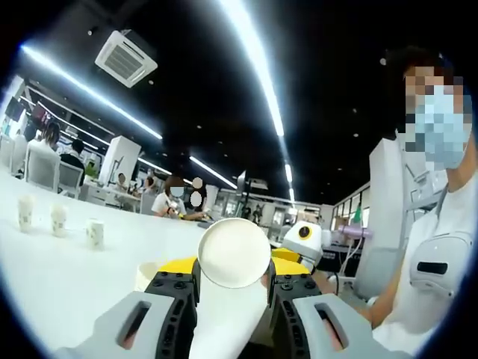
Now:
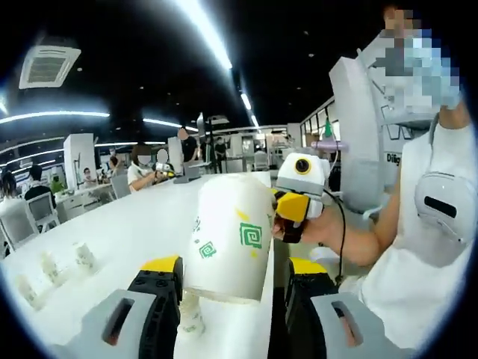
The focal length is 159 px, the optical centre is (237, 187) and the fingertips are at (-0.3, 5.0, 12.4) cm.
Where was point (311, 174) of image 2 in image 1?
[310, 240]
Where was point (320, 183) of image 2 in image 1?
[315, 249]
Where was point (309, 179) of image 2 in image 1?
[307, 244]
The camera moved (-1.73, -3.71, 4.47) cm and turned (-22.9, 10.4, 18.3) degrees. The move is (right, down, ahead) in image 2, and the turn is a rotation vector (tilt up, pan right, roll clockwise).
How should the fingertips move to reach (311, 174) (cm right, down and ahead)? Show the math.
In image 1: (310, 240)
Lens distortion: too large to triangulate
Estimated depth: about 22.4 cm
Right of the camera: about 11.4 cm
Down from the camera: about -2.0 cm
From the fingertips = (right, down, depth) - fingertips = (11.4, -2.0, 22.4) - (-0.3, 5.0, 12.4) = (11.7, -7.0, 10.0) cm
Would closing now pinch that exact spot? no
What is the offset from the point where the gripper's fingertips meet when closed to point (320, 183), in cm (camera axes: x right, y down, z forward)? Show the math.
In image 1: (315, 249)
Lens distortion: too large to triangulate
Estimated depth: about 21.8 cm
Right of the camera: about 12.5 cm
Down from the camera: about -0.6 cm
From the fingertips = (right, down, depth) - fingertips = (12.5, -0.6, 21.8) - (-0.3, 5.0, 12.4) = (12.8, -5.6, 9.4) cm
Would closing now pinch that exact spot? no
